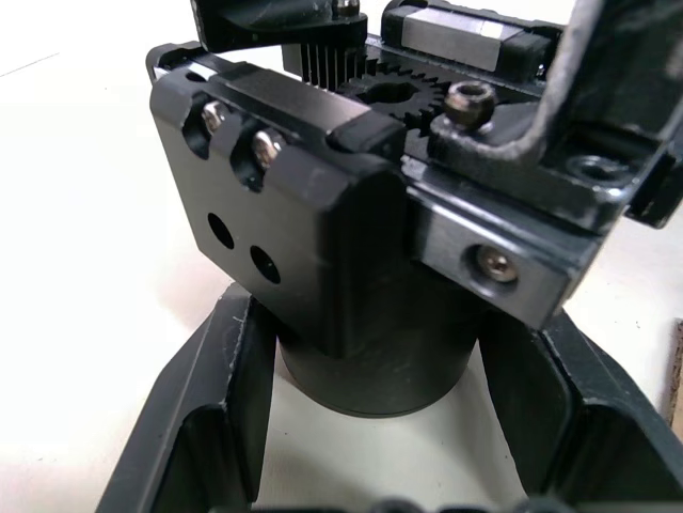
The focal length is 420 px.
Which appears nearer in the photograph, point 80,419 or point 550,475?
point 550,475

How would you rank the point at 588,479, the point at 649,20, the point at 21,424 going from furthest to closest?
1. the point at 21,424
2. the point at 588,479
3. the point at 649,20

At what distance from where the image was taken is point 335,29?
3.00 inches

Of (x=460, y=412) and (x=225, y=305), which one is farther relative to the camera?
(x=460, y=412)

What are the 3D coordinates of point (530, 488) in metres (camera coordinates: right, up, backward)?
(0.031, -0.038, -0.068)

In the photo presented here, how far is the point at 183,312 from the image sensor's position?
0.107 meters

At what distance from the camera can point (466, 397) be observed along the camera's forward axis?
94 mm

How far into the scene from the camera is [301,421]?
91mm

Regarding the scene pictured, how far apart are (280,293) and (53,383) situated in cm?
7.0

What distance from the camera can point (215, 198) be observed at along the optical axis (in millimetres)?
61

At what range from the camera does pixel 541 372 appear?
65 millimetres

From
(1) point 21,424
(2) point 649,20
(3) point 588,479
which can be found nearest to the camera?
(2) point 649,20

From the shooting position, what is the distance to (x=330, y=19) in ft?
0.251

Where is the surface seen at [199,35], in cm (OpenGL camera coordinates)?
(-2.4, 3.7, -7.0)

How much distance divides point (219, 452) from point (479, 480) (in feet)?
0.174

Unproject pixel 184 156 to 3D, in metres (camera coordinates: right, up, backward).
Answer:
(-0.023, 0.014, -0.062)

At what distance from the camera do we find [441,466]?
3.32 inches

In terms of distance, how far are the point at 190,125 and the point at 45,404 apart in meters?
0.075

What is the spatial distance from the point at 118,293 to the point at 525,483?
10.4 centimetres

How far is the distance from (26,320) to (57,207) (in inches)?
1.81

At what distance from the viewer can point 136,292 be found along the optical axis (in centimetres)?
11.2

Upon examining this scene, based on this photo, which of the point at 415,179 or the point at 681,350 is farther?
the point at 681,350

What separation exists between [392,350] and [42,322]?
92 millimetres
